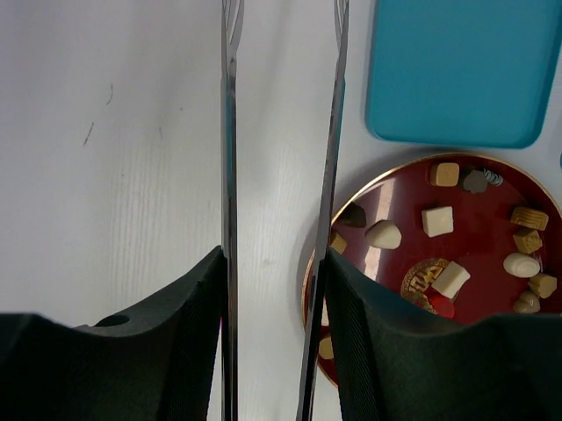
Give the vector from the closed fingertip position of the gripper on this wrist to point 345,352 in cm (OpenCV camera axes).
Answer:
(2.2, 2.2, -5.1)

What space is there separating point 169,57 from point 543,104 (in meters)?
0.373

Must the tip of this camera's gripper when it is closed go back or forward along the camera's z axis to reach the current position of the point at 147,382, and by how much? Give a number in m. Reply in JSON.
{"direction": "back", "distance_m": 0.089}

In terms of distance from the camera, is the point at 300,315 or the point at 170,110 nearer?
the point at 170,110

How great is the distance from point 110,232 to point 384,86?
305 millimetres

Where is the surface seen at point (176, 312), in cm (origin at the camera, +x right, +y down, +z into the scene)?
(-2.4, 2.3, 7.8)

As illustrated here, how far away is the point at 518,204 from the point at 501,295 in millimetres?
108

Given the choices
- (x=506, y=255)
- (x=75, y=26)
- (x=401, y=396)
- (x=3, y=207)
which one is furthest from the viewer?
(x=506, y=255)

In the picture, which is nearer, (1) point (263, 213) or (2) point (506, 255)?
(1) point (263, 213)

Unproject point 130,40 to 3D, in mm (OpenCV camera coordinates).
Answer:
(-134, -152, 302)

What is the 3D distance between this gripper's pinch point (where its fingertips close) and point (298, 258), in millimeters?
219

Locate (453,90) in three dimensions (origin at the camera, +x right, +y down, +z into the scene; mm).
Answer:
(172, -122, 342)

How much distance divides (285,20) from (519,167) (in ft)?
0.944

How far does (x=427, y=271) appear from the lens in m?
0.379

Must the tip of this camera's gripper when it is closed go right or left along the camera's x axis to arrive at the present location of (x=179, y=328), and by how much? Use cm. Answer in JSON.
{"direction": "left", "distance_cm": 1.9}

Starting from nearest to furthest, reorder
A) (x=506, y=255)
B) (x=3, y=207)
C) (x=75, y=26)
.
(x=75, y=26) → (x=3, y=207) → (x=506, y=255)

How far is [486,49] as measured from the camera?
33.6 cm

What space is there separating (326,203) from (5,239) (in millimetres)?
314

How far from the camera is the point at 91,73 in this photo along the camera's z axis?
30.5 cm

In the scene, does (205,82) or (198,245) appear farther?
(198,245)

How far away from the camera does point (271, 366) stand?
39.1 cm

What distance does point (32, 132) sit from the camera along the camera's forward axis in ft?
1.019

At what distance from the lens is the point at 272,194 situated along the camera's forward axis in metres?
0.347

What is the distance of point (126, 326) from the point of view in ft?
0.216

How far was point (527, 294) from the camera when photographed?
394mm

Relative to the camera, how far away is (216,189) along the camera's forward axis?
340 millimetres

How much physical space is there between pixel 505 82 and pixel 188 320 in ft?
1.295
